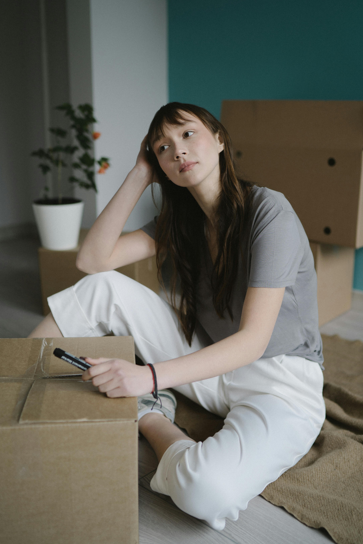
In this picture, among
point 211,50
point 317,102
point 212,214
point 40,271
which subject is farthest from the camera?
point 211,50

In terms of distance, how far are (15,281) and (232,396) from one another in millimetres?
1695

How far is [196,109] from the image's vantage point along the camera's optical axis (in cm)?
99

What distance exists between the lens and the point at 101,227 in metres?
1.12

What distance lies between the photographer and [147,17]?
2542 millimetres

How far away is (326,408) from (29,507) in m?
0.83

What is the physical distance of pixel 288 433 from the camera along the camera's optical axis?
929 mm

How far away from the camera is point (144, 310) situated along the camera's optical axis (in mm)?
1109

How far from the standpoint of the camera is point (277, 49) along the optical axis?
213cm

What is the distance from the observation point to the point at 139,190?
113 centimetres

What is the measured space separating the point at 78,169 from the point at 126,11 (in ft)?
2.97

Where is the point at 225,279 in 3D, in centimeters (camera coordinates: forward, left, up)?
(104, -10, -2)

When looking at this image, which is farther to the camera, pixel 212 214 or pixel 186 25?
pixel 186 25

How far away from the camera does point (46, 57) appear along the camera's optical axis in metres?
3.11

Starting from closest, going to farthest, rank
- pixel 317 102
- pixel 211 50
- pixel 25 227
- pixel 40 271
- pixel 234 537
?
pixel 234 537 → pixel 317 102 → pixel 40 271 → pixel 211 50 → pixel 25 227

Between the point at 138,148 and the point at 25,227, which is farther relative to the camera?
the point at 25,227

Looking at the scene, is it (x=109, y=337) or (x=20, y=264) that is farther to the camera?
(x=20, y=264)

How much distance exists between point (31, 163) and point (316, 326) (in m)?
2.94

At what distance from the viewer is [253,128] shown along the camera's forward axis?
1864 millimetres

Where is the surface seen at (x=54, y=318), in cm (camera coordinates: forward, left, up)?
(107, 29, -11)

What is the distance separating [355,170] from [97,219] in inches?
37.4

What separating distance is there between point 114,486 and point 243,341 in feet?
1.07

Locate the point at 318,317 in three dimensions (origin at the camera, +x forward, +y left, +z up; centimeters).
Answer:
(140, -41, -14)
